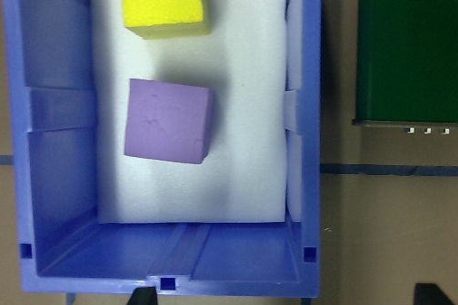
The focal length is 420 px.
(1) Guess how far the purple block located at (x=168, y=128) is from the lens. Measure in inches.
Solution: The distance between the lens and the purple block located at (x=168, y=128) is 12.5 inches.
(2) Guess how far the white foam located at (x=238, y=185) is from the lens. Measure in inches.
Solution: The distance between the lens and the white foam located at (x=238, y=185) is 14.6 inches.
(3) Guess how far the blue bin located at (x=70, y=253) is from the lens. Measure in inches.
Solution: The distance between the lens and the blue bin located at (x=70, y=253) is 12.5 inches.
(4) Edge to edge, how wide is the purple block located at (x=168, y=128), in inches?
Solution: From the image, the width of the purple block located at (x=168, y=128) is estimated at 2.5 inches.
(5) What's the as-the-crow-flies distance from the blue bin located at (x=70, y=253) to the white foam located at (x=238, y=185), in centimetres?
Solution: Straight-line distance, the blue bin located at (x=70, y=253) to the white foam located at (x=238, y=185): 14.5 centimetres.
